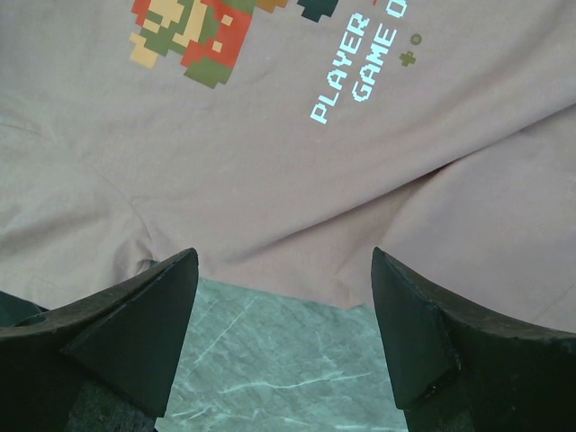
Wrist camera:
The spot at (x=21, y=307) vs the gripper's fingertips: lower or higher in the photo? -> lower
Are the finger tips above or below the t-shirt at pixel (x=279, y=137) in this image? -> below
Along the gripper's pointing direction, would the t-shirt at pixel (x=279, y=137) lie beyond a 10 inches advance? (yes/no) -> no
